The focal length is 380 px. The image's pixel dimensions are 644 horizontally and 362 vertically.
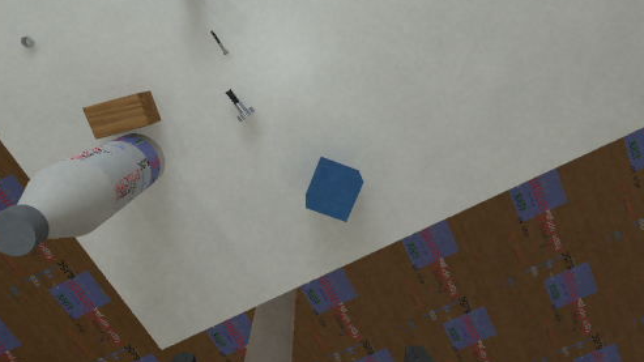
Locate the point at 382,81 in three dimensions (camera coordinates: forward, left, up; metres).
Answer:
(0.395, -0.062, 0.103)

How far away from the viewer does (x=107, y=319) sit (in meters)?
1.360

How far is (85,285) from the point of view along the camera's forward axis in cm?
131.7

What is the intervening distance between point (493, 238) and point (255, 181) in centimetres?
111.5

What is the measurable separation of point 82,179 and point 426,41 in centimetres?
33.0

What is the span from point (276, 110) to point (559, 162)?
1.041 feet

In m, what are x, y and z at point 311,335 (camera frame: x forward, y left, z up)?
(1.404, 0.038, -0.558)

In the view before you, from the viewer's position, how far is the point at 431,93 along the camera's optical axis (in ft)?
1.313

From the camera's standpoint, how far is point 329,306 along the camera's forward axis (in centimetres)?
137.0

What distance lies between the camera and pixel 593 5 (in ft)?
1.243

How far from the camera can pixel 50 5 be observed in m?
0.365

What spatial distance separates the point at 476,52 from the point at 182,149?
0.322 metres

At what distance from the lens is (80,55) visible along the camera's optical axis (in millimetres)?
379

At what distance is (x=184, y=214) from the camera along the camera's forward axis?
43.3cm

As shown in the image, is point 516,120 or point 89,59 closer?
point 89,59
